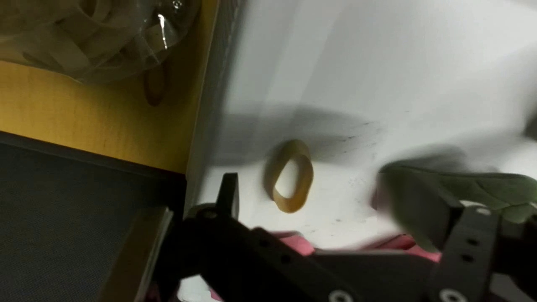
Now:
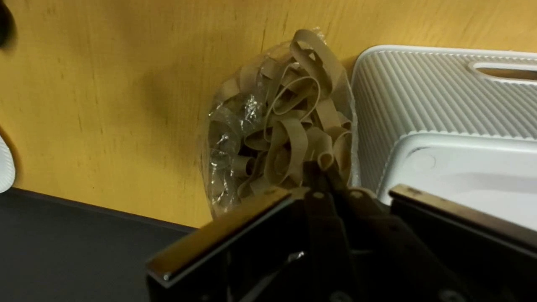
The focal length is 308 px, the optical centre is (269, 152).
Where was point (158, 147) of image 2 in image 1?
out of view
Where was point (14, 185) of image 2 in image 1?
out of view
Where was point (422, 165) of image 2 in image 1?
out of view
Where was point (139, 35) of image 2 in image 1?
out of view
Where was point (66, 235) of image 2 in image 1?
out of view
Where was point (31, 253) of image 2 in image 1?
out of view
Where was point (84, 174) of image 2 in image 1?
out of view
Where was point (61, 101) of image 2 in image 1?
out of view
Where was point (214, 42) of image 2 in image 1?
out of view
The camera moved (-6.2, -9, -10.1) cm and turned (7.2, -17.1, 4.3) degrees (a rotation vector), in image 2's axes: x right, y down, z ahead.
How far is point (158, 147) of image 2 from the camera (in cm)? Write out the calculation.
In image 1: out of view, so can't triangulate
Estimated depth ≈ 43.8 cm
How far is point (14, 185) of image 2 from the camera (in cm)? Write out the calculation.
In image 1: out of view, so can't triangulate
Estimated depth ≈ 53.7 cm
